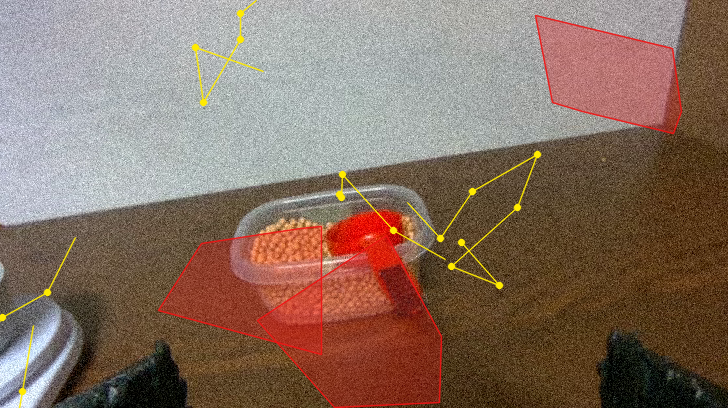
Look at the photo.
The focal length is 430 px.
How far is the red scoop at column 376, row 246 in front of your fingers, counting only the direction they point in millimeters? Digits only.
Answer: 196
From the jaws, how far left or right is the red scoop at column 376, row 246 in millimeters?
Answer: left by 5
